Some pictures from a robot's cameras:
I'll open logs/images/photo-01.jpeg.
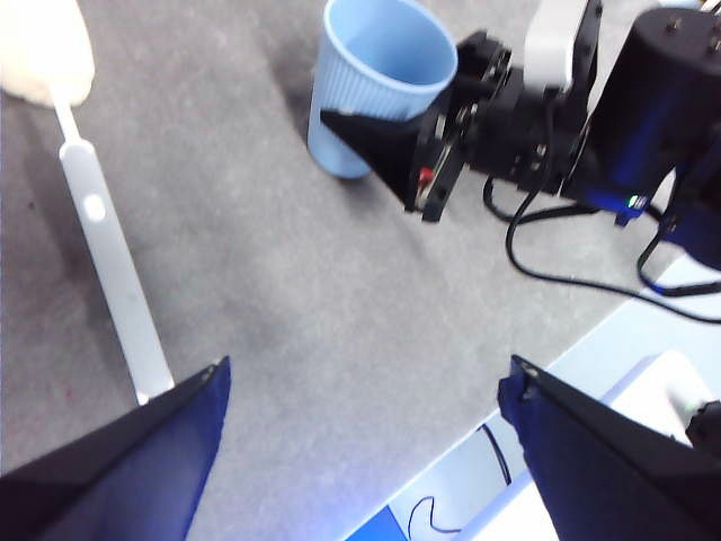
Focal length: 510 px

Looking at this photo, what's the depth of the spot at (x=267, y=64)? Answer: around 404 millimetres
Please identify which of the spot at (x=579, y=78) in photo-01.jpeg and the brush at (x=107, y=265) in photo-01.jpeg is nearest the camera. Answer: the spot at (x=579, y=78) in photo-01.jpeg
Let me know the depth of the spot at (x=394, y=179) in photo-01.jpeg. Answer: around 331 millimetres
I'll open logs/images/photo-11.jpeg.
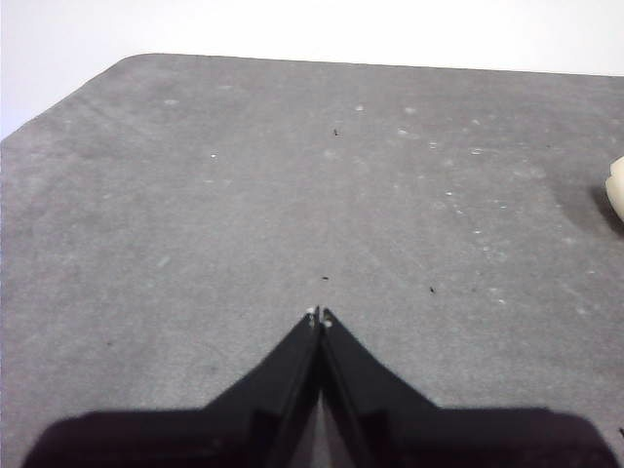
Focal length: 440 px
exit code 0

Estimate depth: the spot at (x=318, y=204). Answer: around 368 millimetres
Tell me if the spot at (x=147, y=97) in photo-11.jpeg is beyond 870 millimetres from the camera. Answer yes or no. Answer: no
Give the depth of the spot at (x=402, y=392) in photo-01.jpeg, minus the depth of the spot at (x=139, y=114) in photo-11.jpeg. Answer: -151 millimetres
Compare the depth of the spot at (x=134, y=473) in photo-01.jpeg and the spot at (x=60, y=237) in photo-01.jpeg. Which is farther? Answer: the spot at (x=60, y=237) in photo-01.jpeg
